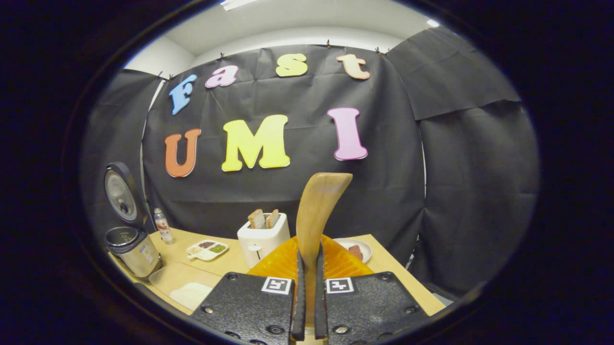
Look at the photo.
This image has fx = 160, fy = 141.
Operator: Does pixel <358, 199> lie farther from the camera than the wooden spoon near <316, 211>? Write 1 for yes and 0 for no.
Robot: 1
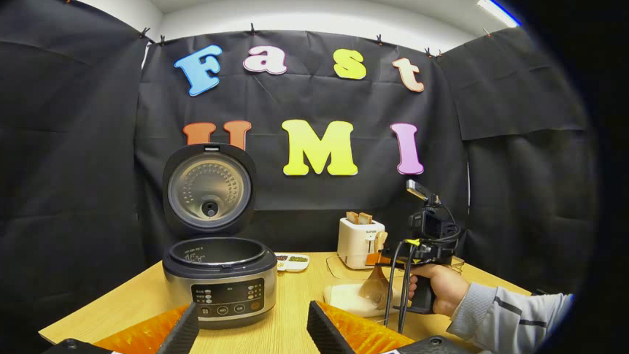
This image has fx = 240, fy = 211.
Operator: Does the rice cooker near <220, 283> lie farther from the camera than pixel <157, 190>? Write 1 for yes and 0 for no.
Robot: 0
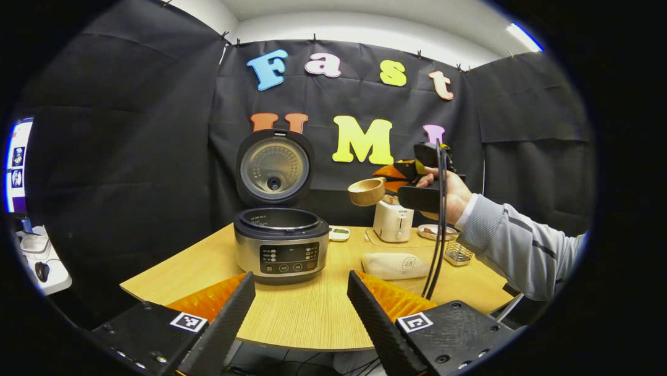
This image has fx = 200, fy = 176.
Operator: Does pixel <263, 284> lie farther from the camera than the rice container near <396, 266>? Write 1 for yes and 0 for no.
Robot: 0
